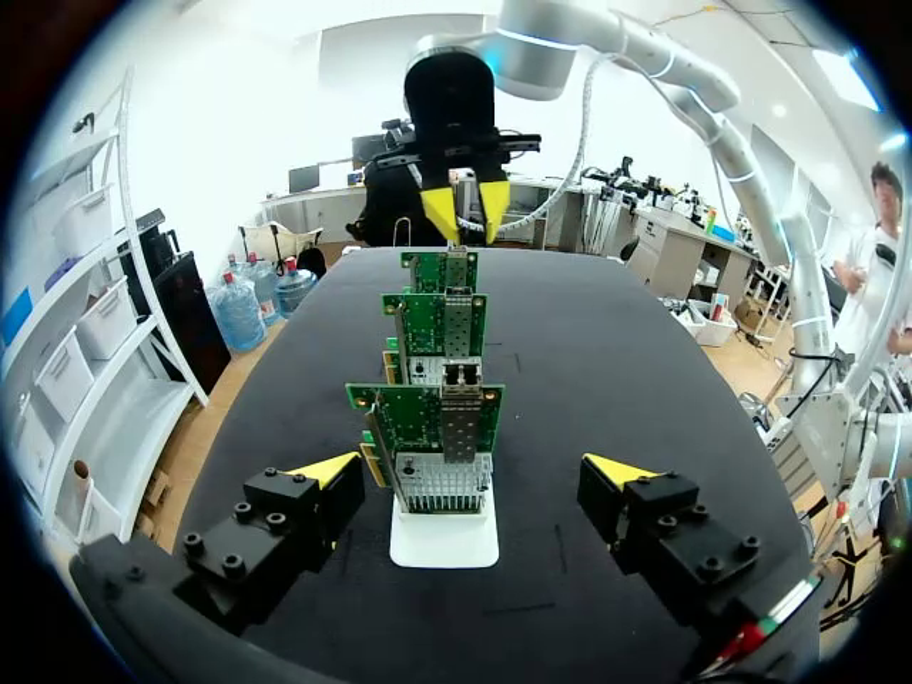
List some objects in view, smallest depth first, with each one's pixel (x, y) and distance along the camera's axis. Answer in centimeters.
green circuit board: [409, 418]; 12.8 cm
green circuit board: [432, 324]; 18.9 cm
white plastic stand: [435, 540]; 19.0 cm
green circuit board: [432, 272]; 24.5 cm
blue water bottle: [237, 311]; 132.8 cm
blue water bottle: [292, 287]; 137.2 cm
blue water bottle: [261, 275]; 150.7 cm
white storage bin: [691, 321]; 162.6 cm
white storage bin: [713, 334]; 165.1 cm
computer monitor: [305, 178]; 201.2 cm
computer monitor: [365, 147]; 207.8 cm

